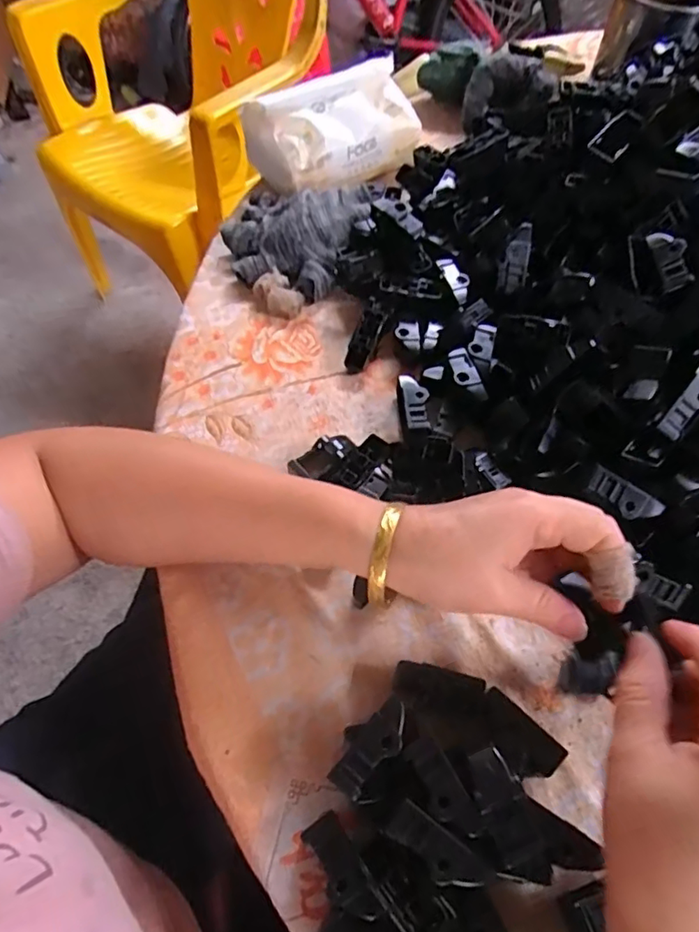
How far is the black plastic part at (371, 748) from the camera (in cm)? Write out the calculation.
Edge pixels: (404, 707), (333, 785)
Actual span ≈ 4.9 cm
Apparent span = √((404 - 333)² + (785 - 707)²) = 105 px
Focal length ≈ 530 px
Depth = focal length · actual span / apparent span = 530 · 4.9 / 105 = 24.7 cm
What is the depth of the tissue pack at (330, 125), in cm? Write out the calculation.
Edge pixels: (249, 160), (412, 105)
Actual span ≈ 15.5 cm
Apparent span = √((412 - 249)² + (160 - 105)²) = 172 px
Depth = focal length · actual span / apparent span = 530 · 15.5 / 172 = 47.8 cm
